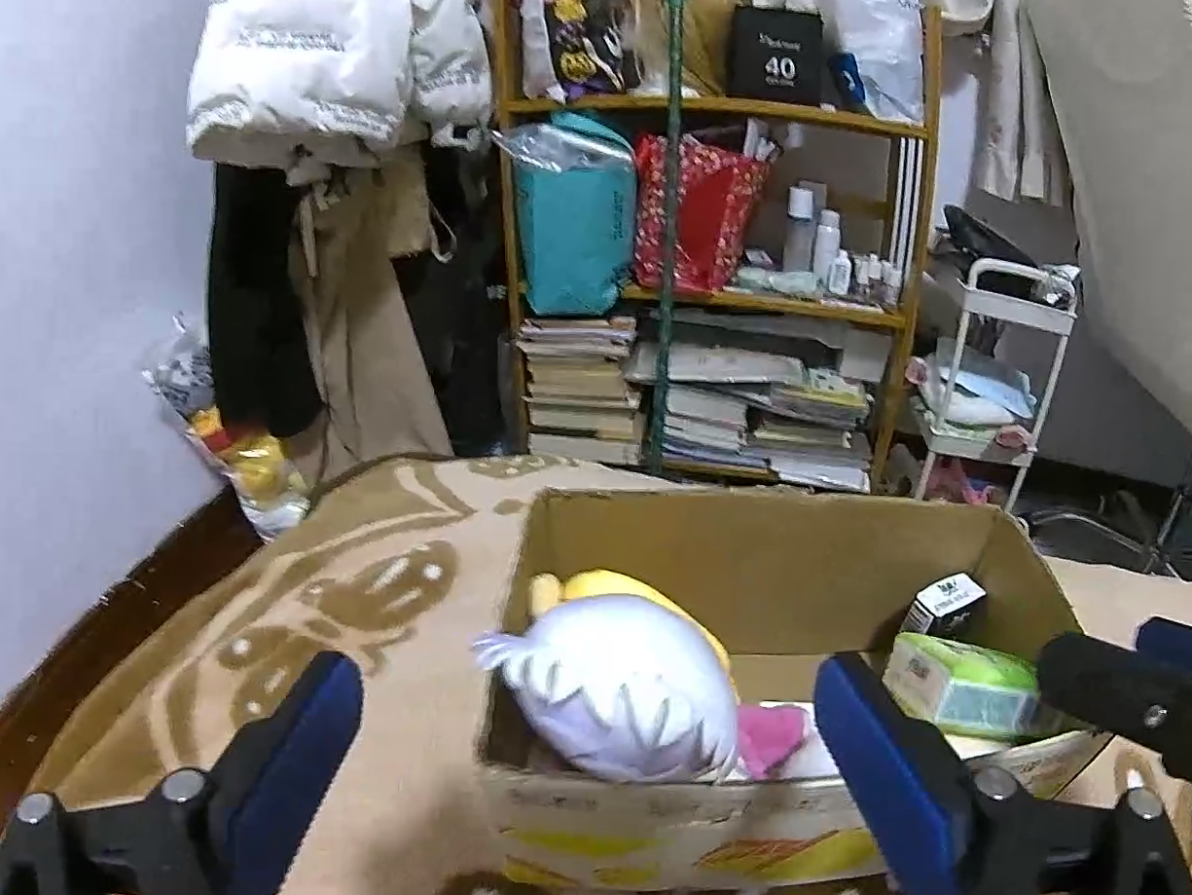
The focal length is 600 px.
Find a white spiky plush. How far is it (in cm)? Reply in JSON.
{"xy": [616, 681], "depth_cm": 13.3}
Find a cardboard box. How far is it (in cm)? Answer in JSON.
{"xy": [794, 579], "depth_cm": 28.8}
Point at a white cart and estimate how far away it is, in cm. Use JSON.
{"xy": [978, 303], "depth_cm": 67.5}
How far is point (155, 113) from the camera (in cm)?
69.3
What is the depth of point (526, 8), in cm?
68.7
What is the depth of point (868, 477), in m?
1.034
